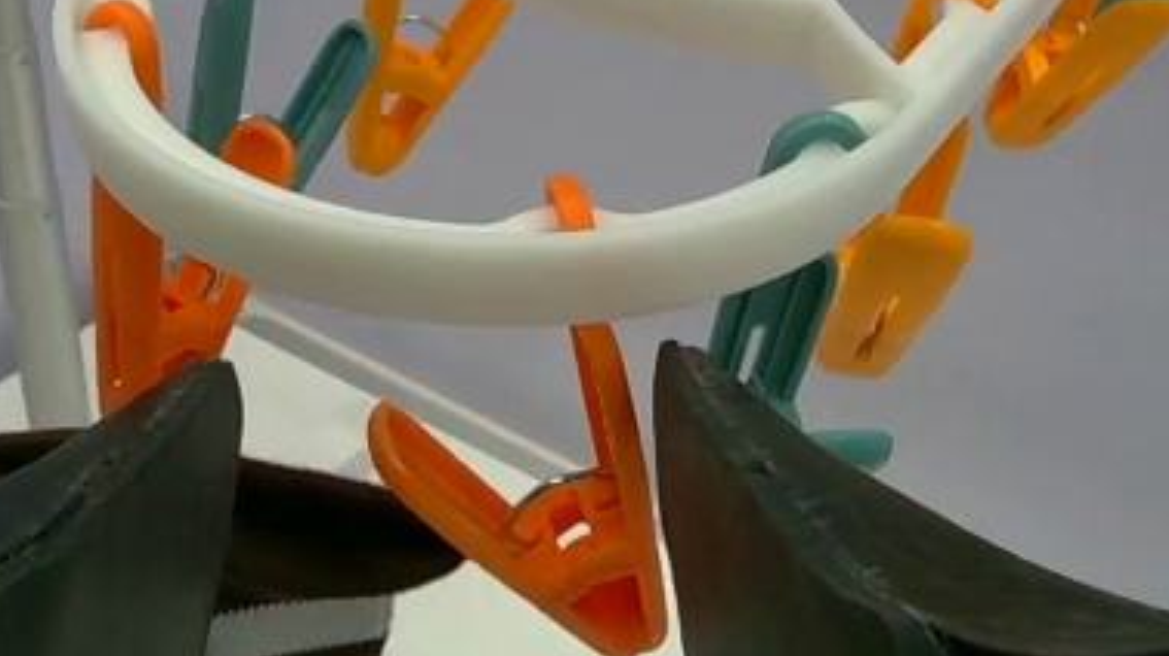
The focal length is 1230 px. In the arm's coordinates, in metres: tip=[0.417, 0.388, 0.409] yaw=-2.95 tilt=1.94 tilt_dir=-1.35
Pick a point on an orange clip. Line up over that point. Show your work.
Orange clip: pixel (573, 546)
Going straight down, the gripper lands at: (442, 380)
Gap right in the picture: about 0.017 m
Gap up in the picture: about -0.004 m
Picture right, in the arm's axes = (cos(yaw), sin(yaw)) = (cos(-2.95), sin(-2.95)) = (-0.982, -0.190)
Picture up, in the arm's axes = (-sin(yaw), cos(yaw)) = (0.190, -0.982)
Move = gap right * picture right + gap up * picture up = 0.017 * (-0.982, -0.190) + (-0.004) * (0.190, -0.982) = (-0.017, 0.001) m
New position = tip + move = (0.417, 0.388) + (-0.017, 0.001) = (0.400, 0.389) m
Distance to move = sqrt((-0.017)^2 + 0.001^2) = 0.017 m
Lined up before the move (within 0.02 m)? 0.017 < 0.02, so yes
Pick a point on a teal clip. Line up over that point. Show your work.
Teal clip: pixel (227, 10)
Going straight down, the gripper lands at: (442, 380)
Gap right in the picture: about -0.038 m
Gap up in the picture: about 0.072 m
Picture right, in the arm's axes = (cos(yaw), sin(yaw)) = (cos(-2.95), sin(-2.95)) = (-0.982, -0.190)
Picture up, in the arm's axes = (-sin(yaw), cos(yaw)) = (0.190, -0.982)
Move = gap right * picture right + gap up * picture up = -0.038 * (-0.982, -0.190) + 0.072 * (0.190, -0.982) = (0.051, -0.063) m
New position = tip + move = (0.417, 0.388) + (0.051, -0.063) = (0.468, 0.325) m
Distance to move = sqrt(0.051^2 + (-0.063)^2) = 0.081 m
Lined up before the move (within 0.02 m)? 0.081 >= 0.02, so no
